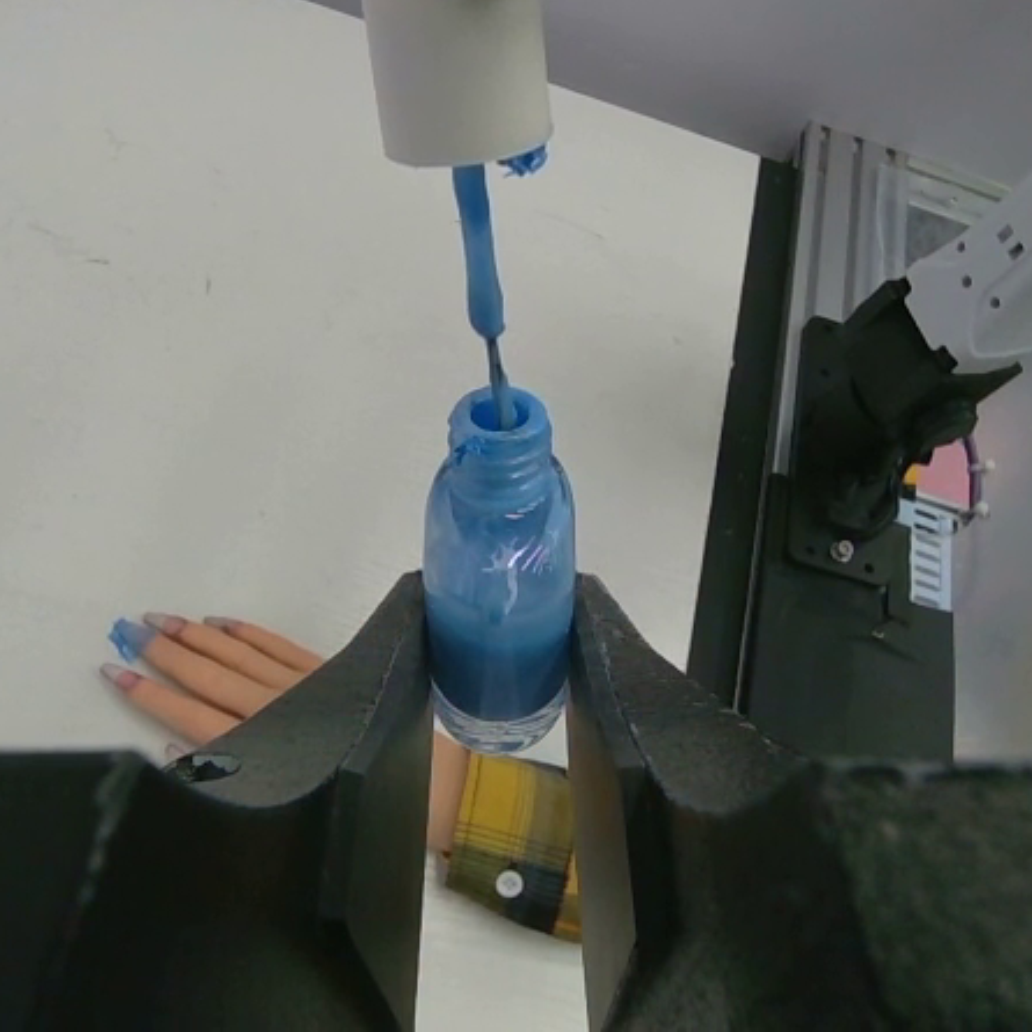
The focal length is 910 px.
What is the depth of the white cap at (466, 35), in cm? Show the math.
Physical span ≈ 1.5 cm
Opposite edges: (370, 46), (541, 27)
Span in pixels = sqrt((541 - 370)^2 + (46 - 27)^2) = 172 px
Distance from the camera = focal length * physical span / span in pixels = 910 * 1.5 / 172 = 7.9 cm
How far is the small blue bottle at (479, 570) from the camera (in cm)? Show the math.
Physical span ≈ 1.9 cm
Opposite edges: (425, 570), (573, 570)
Span in pixels = 573 - 425 = 148 px
Distance from the camera = focal length * physical span / span in pixels = 910 * 1.9 / 148 = 11.7 cm
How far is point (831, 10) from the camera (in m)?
0.681
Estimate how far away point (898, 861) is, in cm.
3.2
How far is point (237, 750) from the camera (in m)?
0.081
